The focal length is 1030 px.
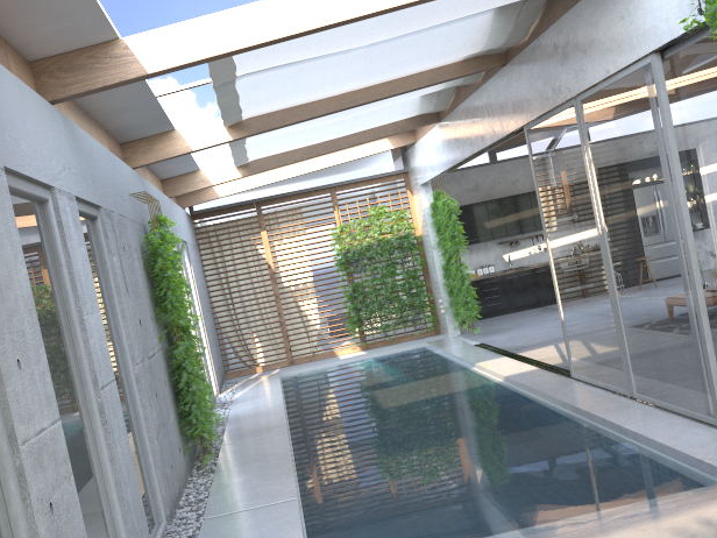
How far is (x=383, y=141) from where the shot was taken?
17832mm

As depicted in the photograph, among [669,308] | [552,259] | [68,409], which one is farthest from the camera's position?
[552,259]

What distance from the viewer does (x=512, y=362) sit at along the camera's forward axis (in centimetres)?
1326

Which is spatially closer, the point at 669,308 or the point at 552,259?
the point at 669,308

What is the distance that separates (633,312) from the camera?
880 cm

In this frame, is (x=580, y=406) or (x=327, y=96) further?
(x=327, y=96)

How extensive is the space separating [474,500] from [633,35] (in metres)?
3.56

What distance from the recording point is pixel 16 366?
4.30 metres

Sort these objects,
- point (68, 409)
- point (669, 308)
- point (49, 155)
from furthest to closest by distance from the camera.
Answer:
point (669, 308)
point (49, 155)
point (68, 409)

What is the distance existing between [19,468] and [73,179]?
3.10 meters

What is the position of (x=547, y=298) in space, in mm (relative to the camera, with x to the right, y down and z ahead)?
(3772, 596, 20602)

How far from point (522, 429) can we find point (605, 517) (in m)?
3.12

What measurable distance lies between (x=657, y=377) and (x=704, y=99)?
260 cm

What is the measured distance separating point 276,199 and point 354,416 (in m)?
7.91

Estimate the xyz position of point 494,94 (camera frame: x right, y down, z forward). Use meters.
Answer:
(1.55, -1.99, 11.96)

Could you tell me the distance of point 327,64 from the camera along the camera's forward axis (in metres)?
9.47

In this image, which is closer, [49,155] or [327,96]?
[49,155]

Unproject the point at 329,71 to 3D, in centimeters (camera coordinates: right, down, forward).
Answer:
(-26, -182, 964)

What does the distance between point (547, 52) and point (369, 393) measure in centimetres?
555

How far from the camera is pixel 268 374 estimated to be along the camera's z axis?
18.4 metres

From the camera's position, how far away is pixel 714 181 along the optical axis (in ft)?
23.0

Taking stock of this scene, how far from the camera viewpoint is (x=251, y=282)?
749 inches

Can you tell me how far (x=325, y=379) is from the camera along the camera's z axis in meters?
16.3
